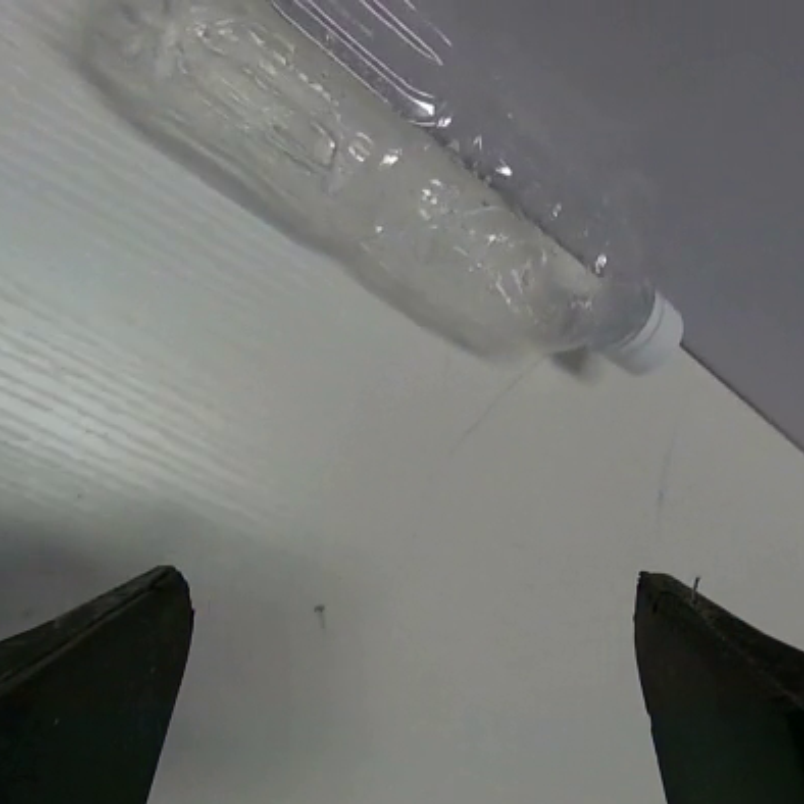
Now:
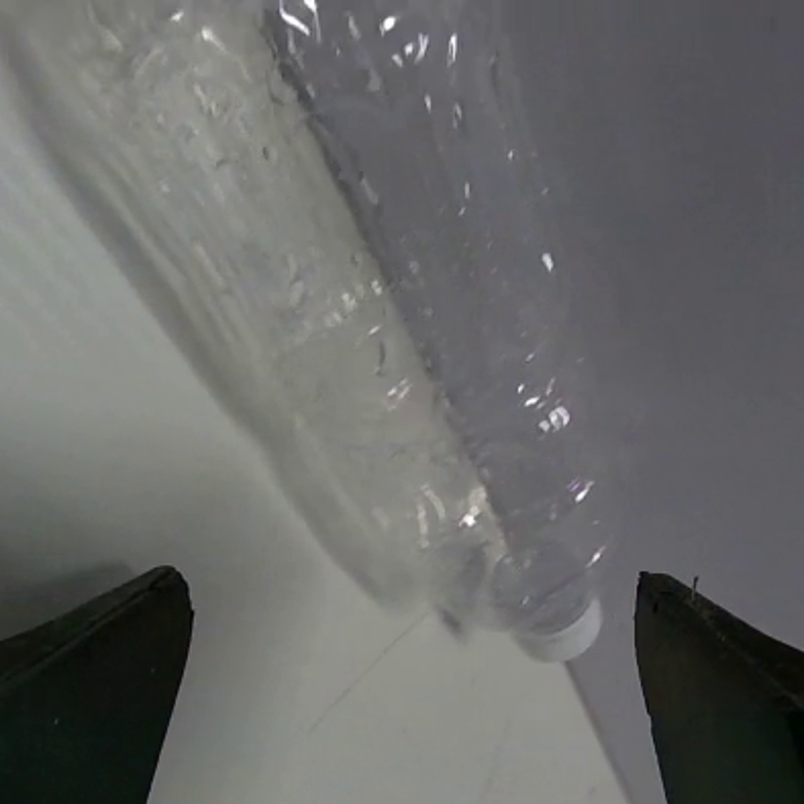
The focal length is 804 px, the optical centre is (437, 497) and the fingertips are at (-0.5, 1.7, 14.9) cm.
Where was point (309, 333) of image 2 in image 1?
[349, 172]
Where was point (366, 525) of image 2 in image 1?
[450, 301]
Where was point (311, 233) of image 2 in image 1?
[327, 100]
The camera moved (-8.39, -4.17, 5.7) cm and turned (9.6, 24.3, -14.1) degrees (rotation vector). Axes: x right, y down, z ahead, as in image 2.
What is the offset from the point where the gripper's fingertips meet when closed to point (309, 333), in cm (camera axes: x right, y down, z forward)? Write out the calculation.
Same point in image 1: (349, 172)
Lens distortion: small
Without the rotation = (349, 172) rotated by (-9.6, -24.3, 14.1) degrees = (60, 235)
Shift in x = 60 - 309 = -249 px
Pixels from centre = 60 - 437 = -377 px
Depth = (focal length · move right - pixels from centre · move ahead) / shift = (804 · (-8.39) - (-377) · 5.7) / (-249) = (-6745.56 - (-2148.9)) / (-249) = -4596.66 / (-249) = 18.5 cm
Right of the camera = (x - centre x) · depth / focal length = (309 - 437) · 18.5 / 804 = -2.9 cm
Down from the camera = (y - centre y) · depth / focal length = (333 - 497) · 18.5 / 804 = -3.8 cm
Offset = (right, down, depth) - fingertips = (-2.9, -3.8, 18.5) - (-0.5, 1.7, 14.9) = (-2.4, -5.5, 3.6) cm
Between the fingers? no
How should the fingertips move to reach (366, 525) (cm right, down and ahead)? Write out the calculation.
Same point in image 1: (450, 301)
Lens distortion: small
Without the rotation = (450, 301) rotated by (-9.6, -24.3, 14.1) degrees = (132, 396)
Shift in x = 132 - 366 = -234 px
Pixels from centre = 132 - 437 = -305 px
Depth = (focal length · move right - pixels from centre · move ahead) / shift = (804 · (-8.39) - (-305) · 5.7) / (-234) = (-6745.56 - (-1738.5)) / (-234) = -5007.06 / (-234) = 21.4 cm
Right of the camera = (x - centre x) · depth / focal length = (366 - 437) · 21.4 / 804 = -1.9 cm
Down from the camera = (y - centre y) · depth / focal length = (525 - 497) · 21.4 / 804 = 0.7 cm
Offset = (right, down, depth) - fingertips = (-1.9, 0.7, 21.4) - (-0.5, 1.7, 14.9) = (-1.4, -1.0, 6.5) cm
Between the fingers? no
